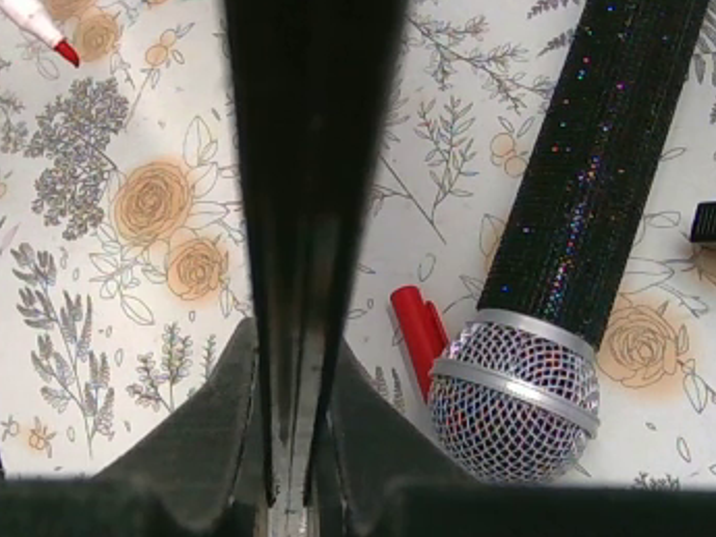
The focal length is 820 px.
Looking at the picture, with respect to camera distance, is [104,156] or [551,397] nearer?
[551,397]

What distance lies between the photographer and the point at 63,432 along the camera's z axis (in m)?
0.33

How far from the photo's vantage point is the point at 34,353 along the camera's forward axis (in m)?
0.35

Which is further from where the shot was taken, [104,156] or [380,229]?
[104,156]

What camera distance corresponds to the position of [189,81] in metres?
0.37

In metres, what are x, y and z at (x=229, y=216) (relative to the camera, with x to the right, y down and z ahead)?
(-0.054, -0.022, 0.339)

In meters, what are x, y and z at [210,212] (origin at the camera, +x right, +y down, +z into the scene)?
(-0.063, -0.024, 0.342)

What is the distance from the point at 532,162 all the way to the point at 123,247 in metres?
0.18

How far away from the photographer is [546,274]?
246 millimetres

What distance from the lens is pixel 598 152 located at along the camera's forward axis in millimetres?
253

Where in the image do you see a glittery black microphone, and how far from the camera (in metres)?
(592, 144), 0.254 metres

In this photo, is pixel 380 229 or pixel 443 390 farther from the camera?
pixel 380 229

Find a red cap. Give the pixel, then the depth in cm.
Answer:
[420,334], 28.5 cm

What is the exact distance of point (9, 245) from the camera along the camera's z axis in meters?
0.37

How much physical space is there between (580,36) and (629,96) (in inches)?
1.23

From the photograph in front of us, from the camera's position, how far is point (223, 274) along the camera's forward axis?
13.01 inches

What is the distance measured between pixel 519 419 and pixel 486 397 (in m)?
0.01

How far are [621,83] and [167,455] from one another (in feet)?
0.71

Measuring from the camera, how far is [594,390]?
24.2cm
